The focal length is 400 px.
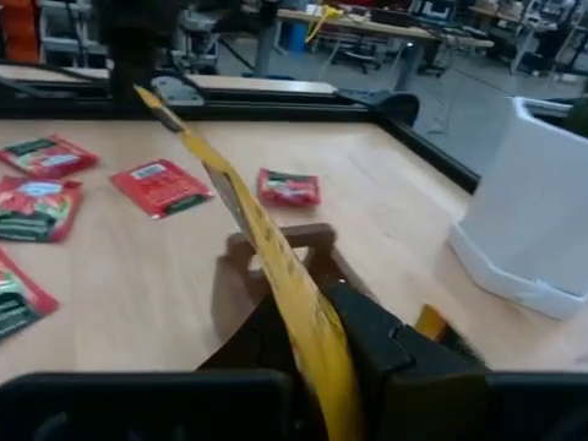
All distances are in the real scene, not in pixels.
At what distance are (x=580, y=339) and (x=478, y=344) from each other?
0.097 metres

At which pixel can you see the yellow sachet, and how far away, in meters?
[276, 265], 0.083 meters

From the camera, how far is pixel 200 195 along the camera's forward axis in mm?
368

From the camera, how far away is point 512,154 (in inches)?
12.28

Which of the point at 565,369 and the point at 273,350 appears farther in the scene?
the point at 565,369

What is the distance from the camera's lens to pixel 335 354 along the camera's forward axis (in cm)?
7.0

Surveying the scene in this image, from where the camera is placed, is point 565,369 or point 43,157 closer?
point 565,369

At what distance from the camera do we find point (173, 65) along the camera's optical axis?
511 millimetres

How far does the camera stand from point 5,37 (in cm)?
187.5

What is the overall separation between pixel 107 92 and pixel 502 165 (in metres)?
0.436

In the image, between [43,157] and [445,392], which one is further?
[43,157]

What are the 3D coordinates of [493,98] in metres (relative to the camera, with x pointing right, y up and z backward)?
(2.298, 1.412, -4.701)

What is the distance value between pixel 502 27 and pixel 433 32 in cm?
303.0

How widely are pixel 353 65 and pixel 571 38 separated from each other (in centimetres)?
274.5

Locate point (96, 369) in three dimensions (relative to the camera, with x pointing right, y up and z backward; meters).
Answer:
(-0.110, -0.083, -0.213)

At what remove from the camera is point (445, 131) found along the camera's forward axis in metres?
3.439

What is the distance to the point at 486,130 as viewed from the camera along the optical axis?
3710 mm

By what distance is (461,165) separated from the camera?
520 millimetres
